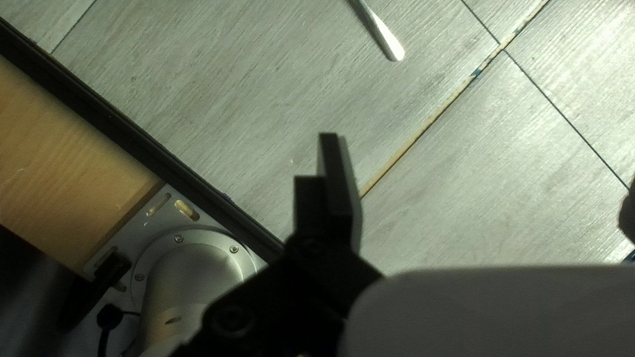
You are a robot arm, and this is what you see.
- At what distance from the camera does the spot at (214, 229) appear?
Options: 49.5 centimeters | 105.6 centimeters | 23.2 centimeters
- 49.5 centimeters
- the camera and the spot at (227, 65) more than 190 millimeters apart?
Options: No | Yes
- Yes
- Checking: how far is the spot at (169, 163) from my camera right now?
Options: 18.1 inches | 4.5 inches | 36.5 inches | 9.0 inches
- 18.1 inches
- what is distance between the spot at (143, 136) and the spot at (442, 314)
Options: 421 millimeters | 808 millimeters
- 421 millimeters
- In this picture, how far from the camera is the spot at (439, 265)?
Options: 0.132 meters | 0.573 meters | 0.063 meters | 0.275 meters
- 0.573 meters
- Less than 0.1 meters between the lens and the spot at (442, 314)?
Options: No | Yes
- Yes
